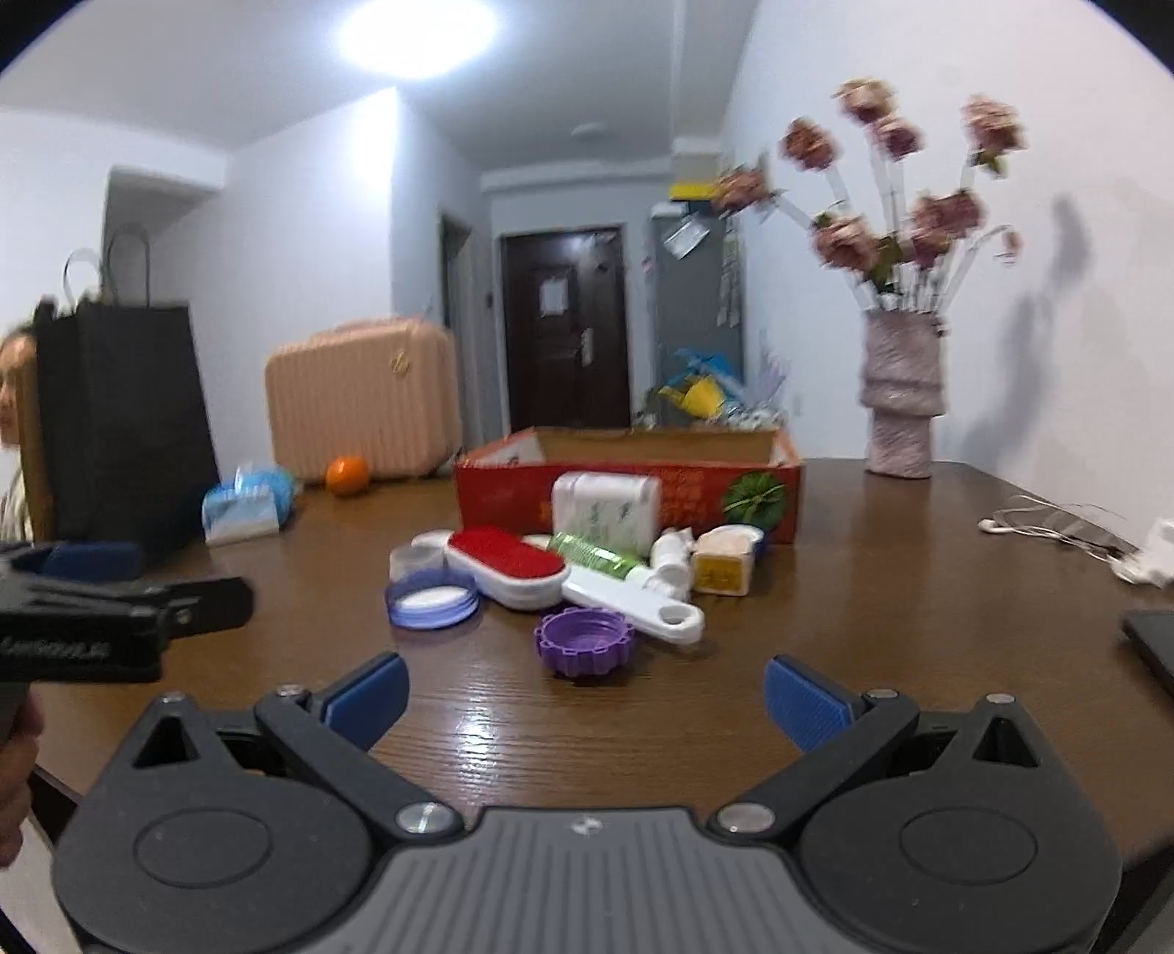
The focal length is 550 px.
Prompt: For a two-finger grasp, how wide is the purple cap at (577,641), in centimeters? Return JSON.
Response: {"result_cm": 5.2}

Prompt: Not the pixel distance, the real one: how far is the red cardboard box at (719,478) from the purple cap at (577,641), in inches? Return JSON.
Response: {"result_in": 8.9}

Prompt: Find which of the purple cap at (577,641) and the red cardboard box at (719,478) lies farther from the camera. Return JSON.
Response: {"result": "red cardboard box"}

